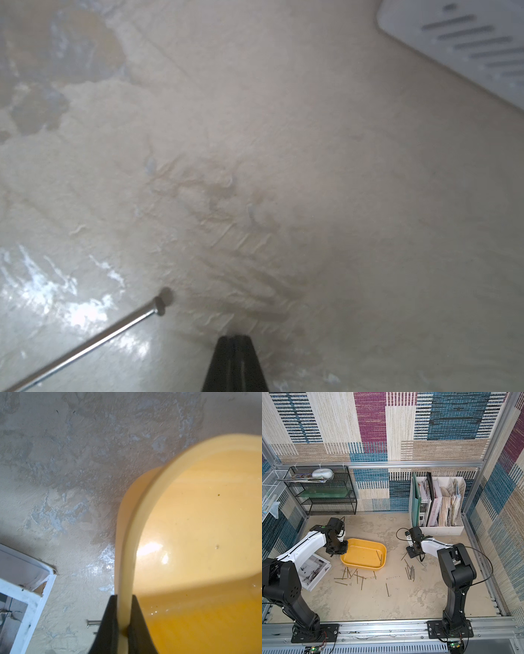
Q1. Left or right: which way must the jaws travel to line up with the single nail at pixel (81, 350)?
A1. left

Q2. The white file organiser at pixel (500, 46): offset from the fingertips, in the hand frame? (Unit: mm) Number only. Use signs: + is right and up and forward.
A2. 83, 95, 30

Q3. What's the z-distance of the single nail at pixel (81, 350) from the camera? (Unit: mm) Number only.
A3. 98

